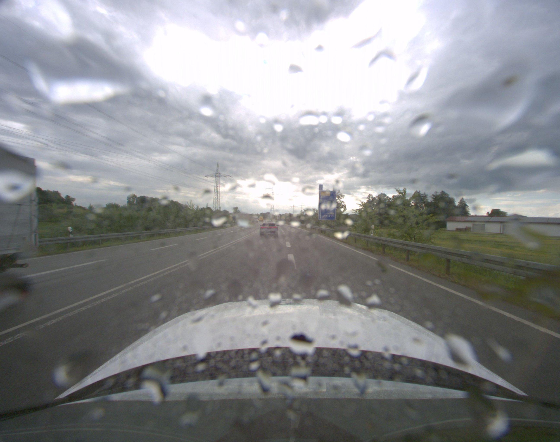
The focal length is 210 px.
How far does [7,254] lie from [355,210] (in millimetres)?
29036

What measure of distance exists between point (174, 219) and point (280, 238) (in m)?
20.4

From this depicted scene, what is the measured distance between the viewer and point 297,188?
33431mm

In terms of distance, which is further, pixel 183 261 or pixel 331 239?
pixel 331 239

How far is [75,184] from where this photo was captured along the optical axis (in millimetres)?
6773

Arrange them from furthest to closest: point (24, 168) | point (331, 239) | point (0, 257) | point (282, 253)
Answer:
point (331, 239), point (282, 253), point (24, 168), point (0, 257)

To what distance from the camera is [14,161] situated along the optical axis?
5.28 m

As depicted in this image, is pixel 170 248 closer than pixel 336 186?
Yes

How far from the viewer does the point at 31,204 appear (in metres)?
5.62

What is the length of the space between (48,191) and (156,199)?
99.4 feet

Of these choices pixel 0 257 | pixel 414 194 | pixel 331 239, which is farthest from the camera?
pixel 414 194

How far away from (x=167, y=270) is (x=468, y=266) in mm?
9564

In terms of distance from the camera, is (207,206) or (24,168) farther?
(207,206)

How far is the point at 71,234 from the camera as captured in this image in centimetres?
668

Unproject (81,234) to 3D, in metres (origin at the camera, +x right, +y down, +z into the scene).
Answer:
(-6.71, 0.47, 6.95)

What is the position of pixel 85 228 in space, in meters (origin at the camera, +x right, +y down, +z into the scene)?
(-6.72, 0.27, 7.08)

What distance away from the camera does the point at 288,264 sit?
7327 mm

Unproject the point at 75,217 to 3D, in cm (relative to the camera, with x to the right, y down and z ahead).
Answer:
(-673, -7, 676)

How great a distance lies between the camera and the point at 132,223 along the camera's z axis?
23.1 meters

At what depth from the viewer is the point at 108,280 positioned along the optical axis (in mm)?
5601

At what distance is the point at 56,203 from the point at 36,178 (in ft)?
2.59

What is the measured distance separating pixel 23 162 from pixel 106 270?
11.5ft

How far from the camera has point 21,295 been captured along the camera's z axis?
4502mm
